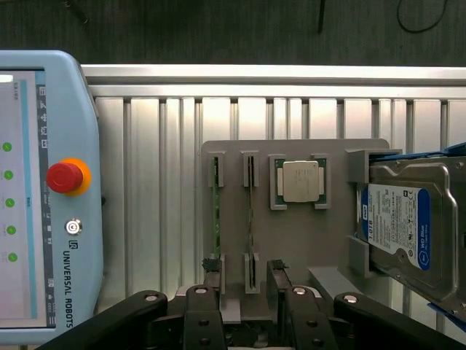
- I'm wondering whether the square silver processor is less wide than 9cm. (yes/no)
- Yes.
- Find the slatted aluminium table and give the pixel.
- (146, 183)
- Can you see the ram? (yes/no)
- Yes.
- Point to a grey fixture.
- (335, 241)
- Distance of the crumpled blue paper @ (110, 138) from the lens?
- No crumpled blue paper in view, so I can't say.
